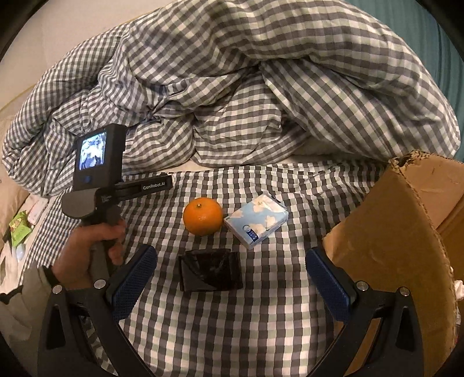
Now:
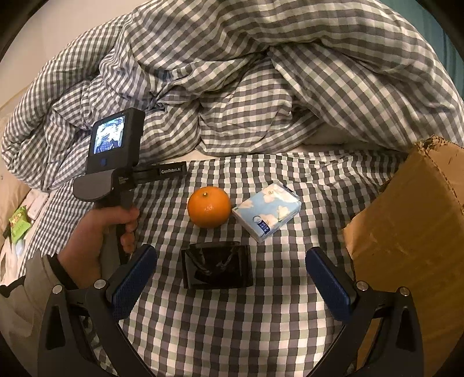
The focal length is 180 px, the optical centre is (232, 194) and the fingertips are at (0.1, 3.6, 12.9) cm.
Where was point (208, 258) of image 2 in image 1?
[202, 263]
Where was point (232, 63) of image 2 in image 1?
[225, 79]
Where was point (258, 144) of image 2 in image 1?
[249, 156]
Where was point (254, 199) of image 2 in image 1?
[244, 209]
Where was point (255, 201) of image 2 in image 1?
[245, 211]
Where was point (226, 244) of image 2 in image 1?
[218, 250]
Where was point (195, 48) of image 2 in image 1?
[190, 64]
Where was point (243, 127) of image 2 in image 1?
[235, 140]
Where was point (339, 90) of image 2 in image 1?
[325, 106]
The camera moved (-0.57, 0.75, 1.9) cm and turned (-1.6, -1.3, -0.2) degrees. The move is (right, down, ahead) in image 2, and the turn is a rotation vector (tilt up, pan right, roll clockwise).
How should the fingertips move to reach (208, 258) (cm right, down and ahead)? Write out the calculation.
Match in image 1: (202, 263)
Lens distortion: small
Corrected for the turn = (202, 263) rotated by (1.6, 1.3, 0.2) degrees = (206, 257)
Parallax in x = 206 - 208 = -2 px, too small to triangulate
Estimated depth ≈ 17.0 cm
Right of the camera ≈ -2.4 cm
Down from the camera ≈ 6.3 cm
From the fingertips = (right, down, depth) - fingertips = (-2.4, 6.3, 17.0) - (0.1, 3.6, 12.9) = (-2.5, 2.7, 4.1) cm
Would the fingertips close on that exact spot? no
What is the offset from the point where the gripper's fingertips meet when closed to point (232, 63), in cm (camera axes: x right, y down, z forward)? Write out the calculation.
Match in image 1: (225, 79)
Lens distortion: too large to triangulate
Estimated depth ≈ 21.8 cm
Right of the camera ≈ 0.0 cm
Down from the camera ≈ -19.6 cm
From the fingertips = (right, down, depth) - fingertips = (0.0, -19.6, 21.8) - (0.1, 3.6, 12.9) = (-0.1, -23.2, 8.9) cm
Would the fingertips close on that exact spot? no
